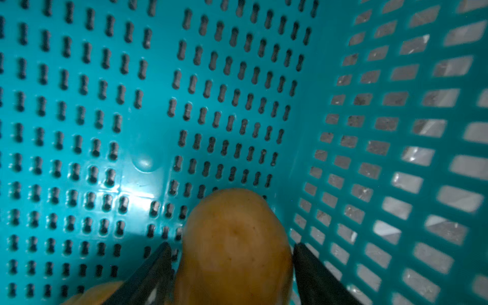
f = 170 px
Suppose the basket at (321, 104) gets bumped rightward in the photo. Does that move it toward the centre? no
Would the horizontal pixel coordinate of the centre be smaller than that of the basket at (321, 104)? yes
